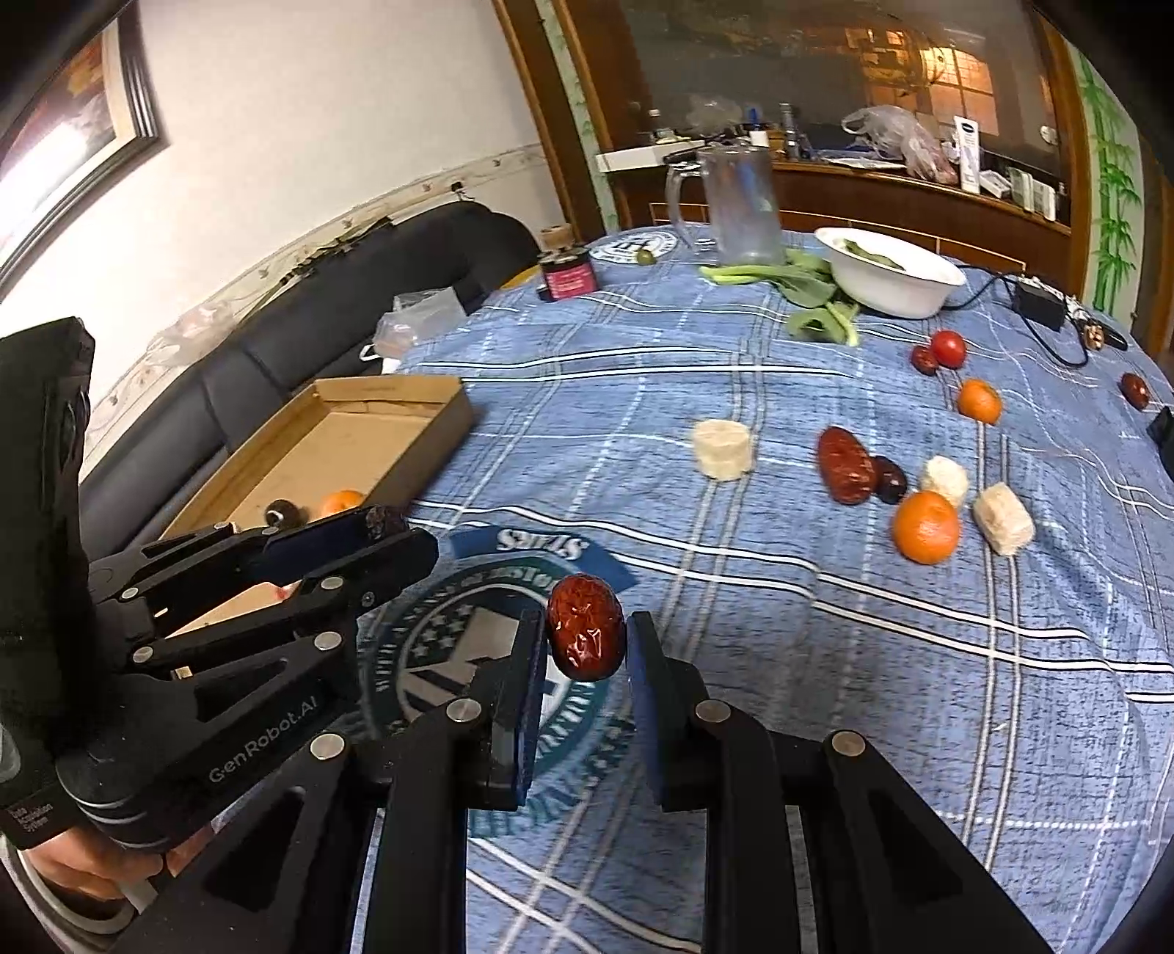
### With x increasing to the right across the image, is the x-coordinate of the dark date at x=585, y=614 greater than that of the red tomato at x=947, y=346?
no

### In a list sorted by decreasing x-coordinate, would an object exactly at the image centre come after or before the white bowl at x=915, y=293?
after

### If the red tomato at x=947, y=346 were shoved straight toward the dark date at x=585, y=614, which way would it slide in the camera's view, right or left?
left

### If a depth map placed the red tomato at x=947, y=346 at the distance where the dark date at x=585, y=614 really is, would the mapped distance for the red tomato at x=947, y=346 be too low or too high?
too low

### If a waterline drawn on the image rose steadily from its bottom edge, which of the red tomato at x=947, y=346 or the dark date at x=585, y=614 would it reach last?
the red tomato

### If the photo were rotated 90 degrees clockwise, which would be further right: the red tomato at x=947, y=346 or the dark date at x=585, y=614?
the red tomato

